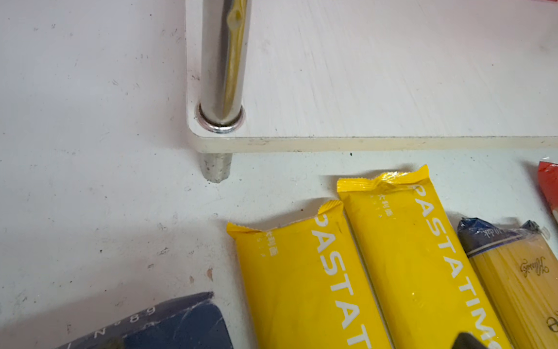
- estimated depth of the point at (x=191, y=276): 9 in
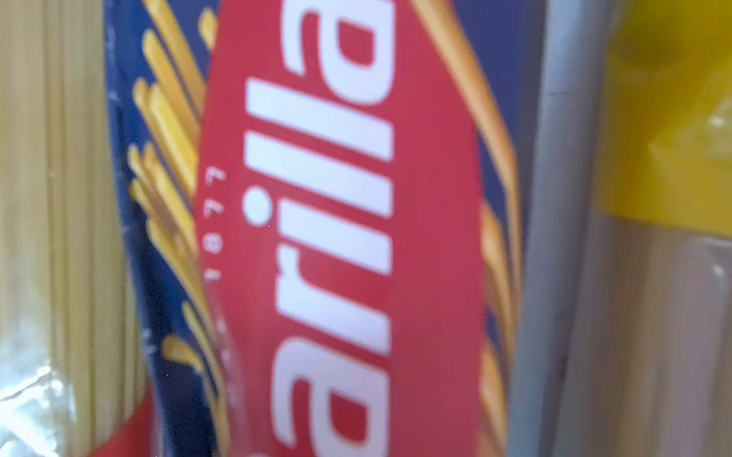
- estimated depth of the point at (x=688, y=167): 3 in
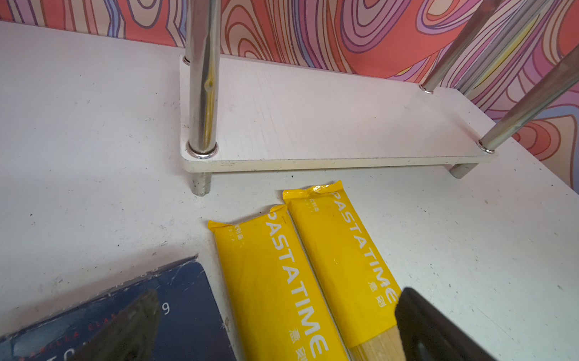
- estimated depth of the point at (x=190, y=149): 9 in
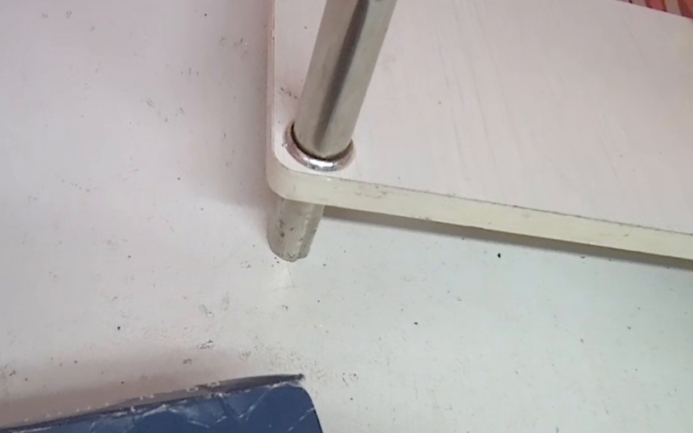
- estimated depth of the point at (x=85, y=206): 11 in
